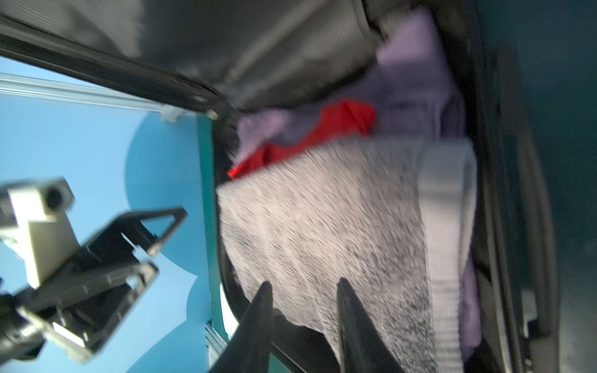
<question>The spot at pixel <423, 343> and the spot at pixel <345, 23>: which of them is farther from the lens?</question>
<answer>The spot at pixel <345, 23> is farther.</answer>
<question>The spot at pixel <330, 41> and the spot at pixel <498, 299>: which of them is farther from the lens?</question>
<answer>The spot at pixel <330, 41> is farther.</answer>
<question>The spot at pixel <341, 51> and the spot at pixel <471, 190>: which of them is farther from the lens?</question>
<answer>The spot at pixel <341, 51> is farther.</answer>
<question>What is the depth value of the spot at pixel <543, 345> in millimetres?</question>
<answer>Maybe 119 mm.</answer>
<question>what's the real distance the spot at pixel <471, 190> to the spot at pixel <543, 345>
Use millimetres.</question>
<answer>~94 mm</answer>
